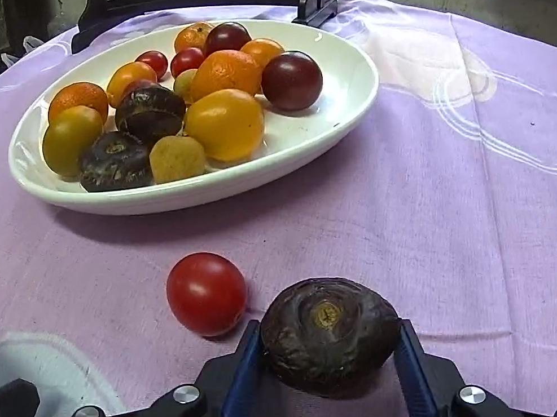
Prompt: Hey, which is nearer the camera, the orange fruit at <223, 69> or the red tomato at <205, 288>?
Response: the red tomato

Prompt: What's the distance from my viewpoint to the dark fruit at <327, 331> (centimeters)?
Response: 10.6cm

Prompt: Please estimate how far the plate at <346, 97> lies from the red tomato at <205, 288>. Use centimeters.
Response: 15.5cm

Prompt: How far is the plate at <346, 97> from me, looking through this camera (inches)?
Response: 8.2in

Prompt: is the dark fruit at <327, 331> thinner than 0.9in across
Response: no

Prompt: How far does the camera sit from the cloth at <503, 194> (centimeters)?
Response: 18.1cm

